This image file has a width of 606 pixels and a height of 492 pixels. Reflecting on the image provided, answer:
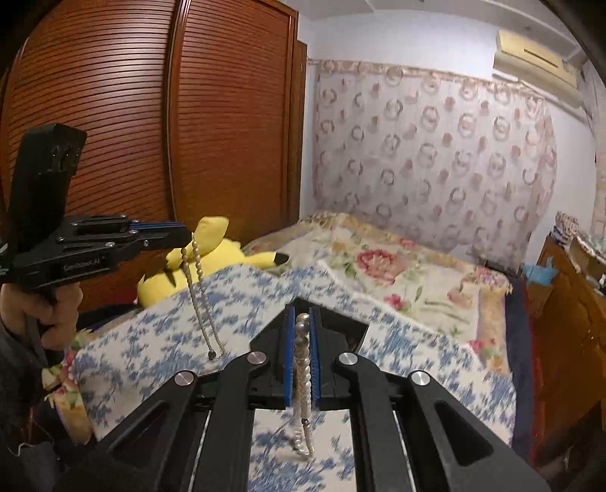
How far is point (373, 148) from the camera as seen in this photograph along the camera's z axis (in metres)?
1.854

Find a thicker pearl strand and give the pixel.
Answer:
(303, 363)

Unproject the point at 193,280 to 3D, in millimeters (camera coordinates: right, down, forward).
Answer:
(-336, 78, 671)

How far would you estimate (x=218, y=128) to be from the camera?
85.8 centimetres

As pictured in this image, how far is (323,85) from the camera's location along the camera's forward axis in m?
1.814

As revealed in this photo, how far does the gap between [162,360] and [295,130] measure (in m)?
1.463

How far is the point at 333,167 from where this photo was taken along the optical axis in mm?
2159

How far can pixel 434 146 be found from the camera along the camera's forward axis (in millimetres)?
1541

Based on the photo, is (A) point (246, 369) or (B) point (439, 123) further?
(B) point (439, 123)

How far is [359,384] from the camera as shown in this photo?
0.064m

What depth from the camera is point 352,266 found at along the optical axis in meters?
1.102

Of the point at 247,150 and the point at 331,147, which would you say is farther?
the point at 331,147

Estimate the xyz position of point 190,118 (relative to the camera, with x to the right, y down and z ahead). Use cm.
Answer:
(-43.8, -54.1, 72.5)

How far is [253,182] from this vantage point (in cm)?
116.3

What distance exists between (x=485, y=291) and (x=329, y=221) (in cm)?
100.5

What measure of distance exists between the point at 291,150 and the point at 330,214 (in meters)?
0.484

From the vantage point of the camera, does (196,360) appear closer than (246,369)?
No

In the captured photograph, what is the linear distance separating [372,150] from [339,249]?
1.189 meters
